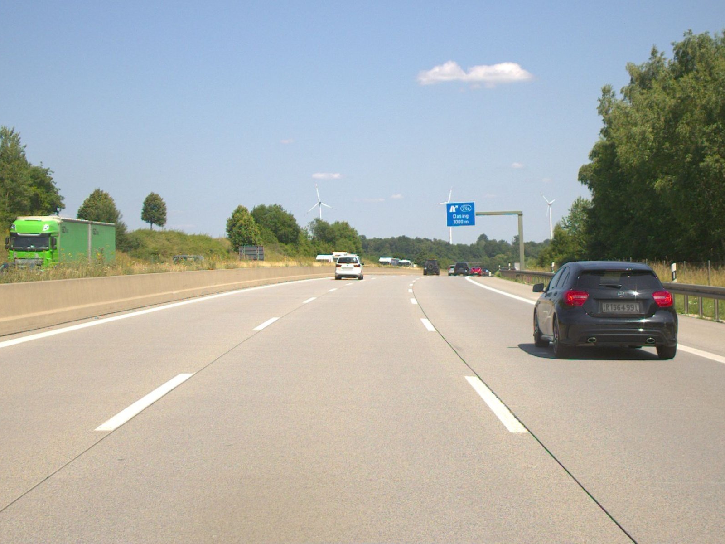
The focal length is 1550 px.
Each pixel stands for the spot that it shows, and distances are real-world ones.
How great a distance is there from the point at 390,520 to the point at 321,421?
17.1 ft

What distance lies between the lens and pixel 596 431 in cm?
1343

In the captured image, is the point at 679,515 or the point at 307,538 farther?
the point at 679,515

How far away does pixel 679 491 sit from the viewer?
10045 millimetres

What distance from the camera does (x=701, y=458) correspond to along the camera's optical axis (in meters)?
11.7

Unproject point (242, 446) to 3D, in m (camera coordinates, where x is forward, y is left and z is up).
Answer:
(12.20, 0.95, -1.36)

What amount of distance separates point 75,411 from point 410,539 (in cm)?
686

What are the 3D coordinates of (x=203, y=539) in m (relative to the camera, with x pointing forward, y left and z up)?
(8.20, 0.84, -1.40)

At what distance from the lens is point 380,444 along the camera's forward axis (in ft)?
40.6

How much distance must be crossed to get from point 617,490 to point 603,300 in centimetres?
1118

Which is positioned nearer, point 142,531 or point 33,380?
point 142,531

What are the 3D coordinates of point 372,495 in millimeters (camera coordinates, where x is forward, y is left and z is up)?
(9798, -61, -1400)

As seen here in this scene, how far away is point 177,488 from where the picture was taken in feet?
32.4

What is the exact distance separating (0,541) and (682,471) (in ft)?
16.7

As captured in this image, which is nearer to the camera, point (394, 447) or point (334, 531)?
point (334, 531)

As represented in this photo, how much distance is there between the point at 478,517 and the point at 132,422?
17.9ft

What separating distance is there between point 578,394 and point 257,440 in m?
5.49

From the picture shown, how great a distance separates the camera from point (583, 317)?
21665 mm

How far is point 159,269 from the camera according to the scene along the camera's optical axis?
153 ft

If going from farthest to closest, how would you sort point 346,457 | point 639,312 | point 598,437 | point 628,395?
point 639,312, point 628,395, point 598,437, point 346,457

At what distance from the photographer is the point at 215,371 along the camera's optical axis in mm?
19345

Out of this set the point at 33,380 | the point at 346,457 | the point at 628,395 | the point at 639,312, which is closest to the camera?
the point at 346,457

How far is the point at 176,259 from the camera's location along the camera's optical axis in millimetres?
55437
